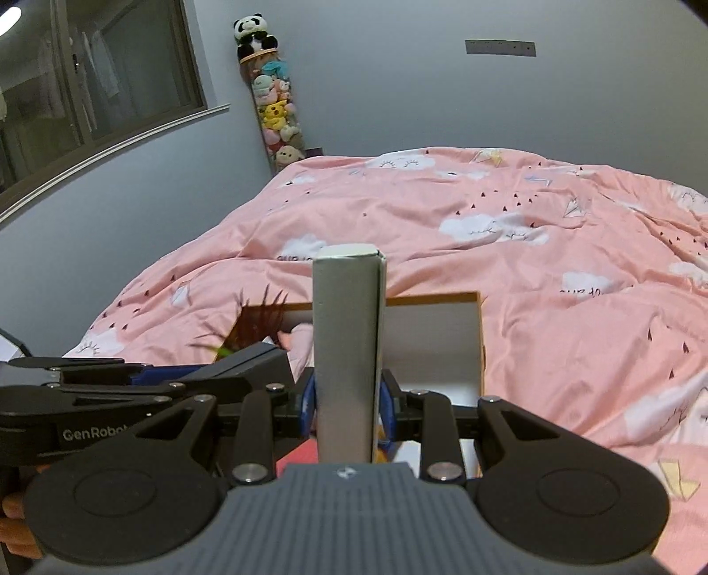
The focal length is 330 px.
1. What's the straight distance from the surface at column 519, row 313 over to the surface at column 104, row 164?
My estimate is 1664 millimetres.
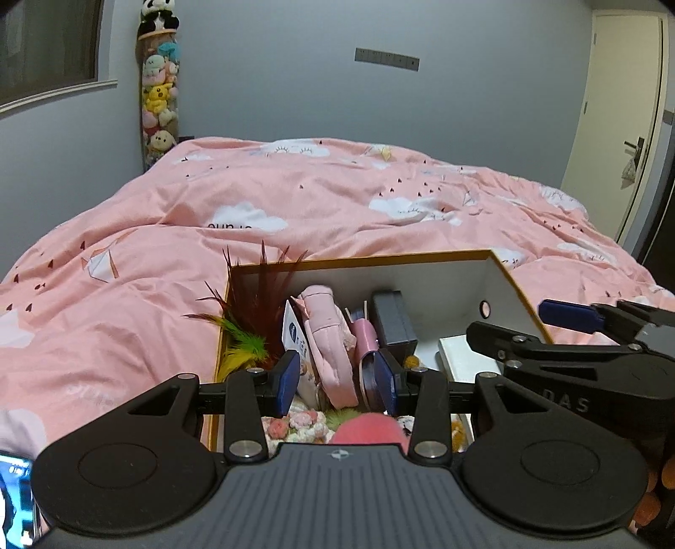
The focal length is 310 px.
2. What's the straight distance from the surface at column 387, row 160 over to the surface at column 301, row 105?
My estimate is 1101 millimetres.
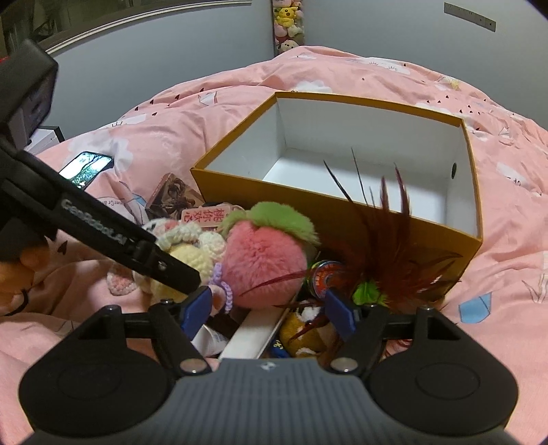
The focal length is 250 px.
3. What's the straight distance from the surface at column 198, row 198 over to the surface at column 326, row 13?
My estimate is 2238 millimetres.
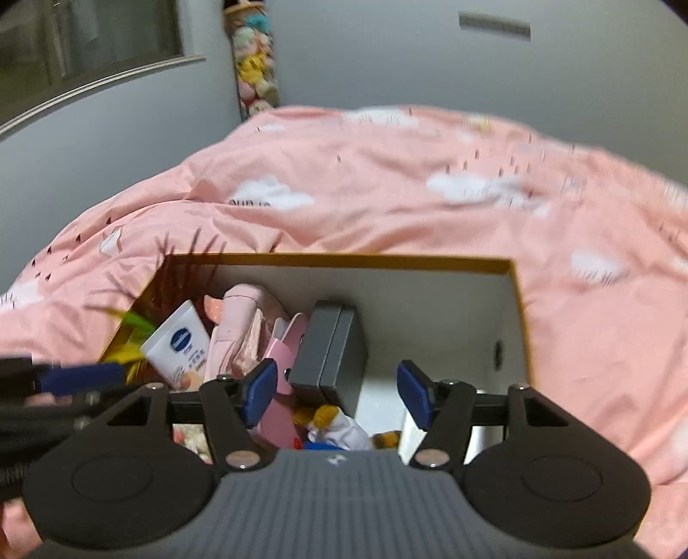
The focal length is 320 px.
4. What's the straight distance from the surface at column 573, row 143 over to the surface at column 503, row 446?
My estimate is 2236 millimetres.
